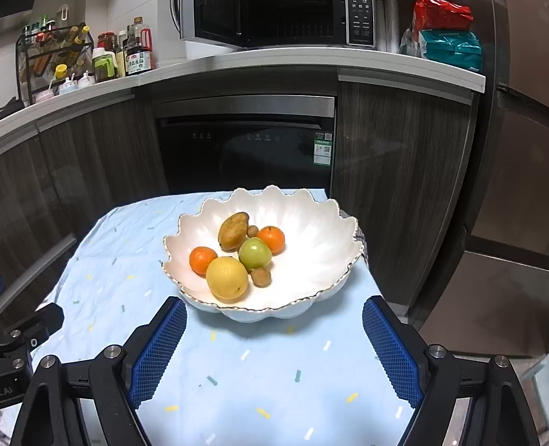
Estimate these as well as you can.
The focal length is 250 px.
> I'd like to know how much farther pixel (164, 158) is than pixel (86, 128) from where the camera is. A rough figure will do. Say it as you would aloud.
twenty-seven centimetres
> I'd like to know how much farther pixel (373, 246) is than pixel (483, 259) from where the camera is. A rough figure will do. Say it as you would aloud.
twenty-five centimetres
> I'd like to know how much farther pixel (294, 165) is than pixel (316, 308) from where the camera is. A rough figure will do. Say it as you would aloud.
thirty-three centimetres
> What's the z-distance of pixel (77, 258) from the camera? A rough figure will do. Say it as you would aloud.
thirty-nine centimetres
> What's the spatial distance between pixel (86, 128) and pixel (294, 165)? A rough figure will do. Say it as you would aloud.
sixty-one centimetres
